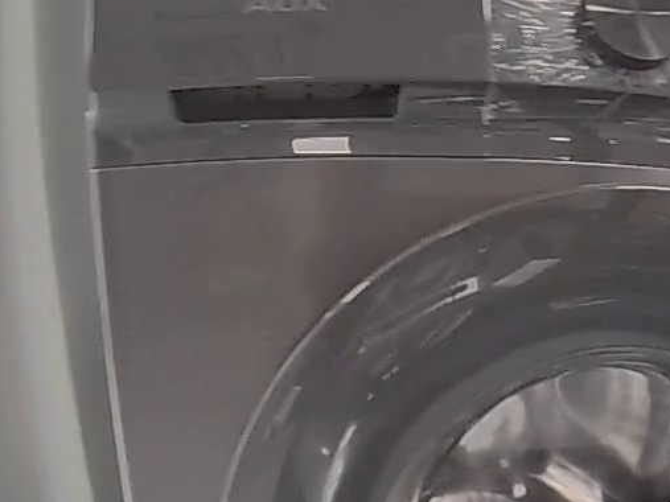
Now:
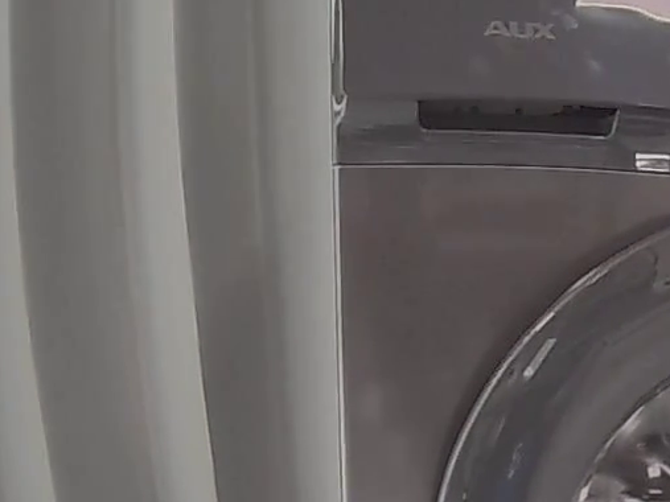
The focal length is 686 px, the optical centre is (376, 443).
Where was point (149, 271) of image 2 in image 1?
[22, 280]
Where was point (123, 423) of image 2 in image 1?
[4, 436]
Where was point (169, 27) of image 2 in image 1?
[35, 27]
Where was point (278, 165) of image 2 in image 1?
hidden
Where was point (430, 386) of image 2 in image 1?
[214, 404]
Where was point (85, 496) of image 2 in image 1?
out of view
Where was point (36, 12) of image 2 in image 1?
out of view
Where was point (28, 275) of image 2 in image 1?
out of view
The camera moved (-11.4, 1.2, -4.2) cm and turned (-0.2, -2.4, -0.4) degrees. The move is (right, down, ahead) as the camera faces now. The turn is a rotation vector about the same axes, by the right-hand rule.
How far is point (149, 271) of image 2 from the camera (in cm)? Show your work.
Match in image 1: (22, 280)
Lens distortion: too large to triangulate
Depth ≈ 83.5 cm
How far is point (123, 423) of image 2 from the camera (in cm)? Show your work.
Match in image 1: (4, 436)
Lens distortion: too large to triangulate
Depth ≈ 91.4 cm
